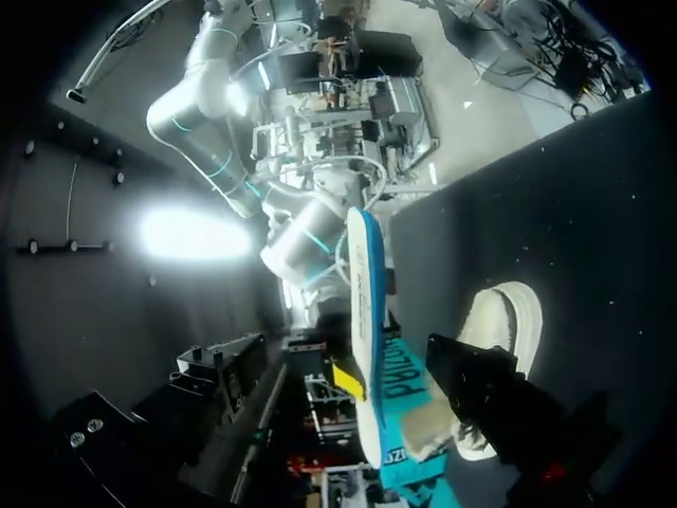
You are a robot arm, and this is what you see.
Depth to the shoe at pixel (x=502, y=329), please. I need it in centimetres.
15.9 cm
Estimate the distance from the camera to the point at (x=303, y=131). I need it in centimetres.
177.4 cm
The point at (x=196, y=200) closer than 200 cm to the lens? Write 1 for yes and 0 for no.
0
distance camera the point at (x=349, y=110)
I need it in centimetres.
169.2 cm
camera to the point at (x=499, y=305) distance pls
I need it in centimetres.
16.7 cm
